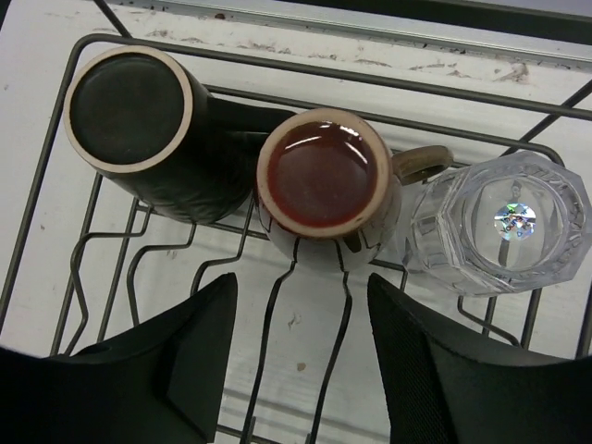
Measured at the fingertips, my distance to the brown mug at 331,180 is 2 inches.
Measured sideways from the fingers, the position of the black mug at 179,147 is 2 inches left.
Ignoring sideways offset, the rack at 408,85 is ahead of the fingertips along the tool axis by 4 inches.
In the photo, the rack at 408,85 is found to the right of the gripper.
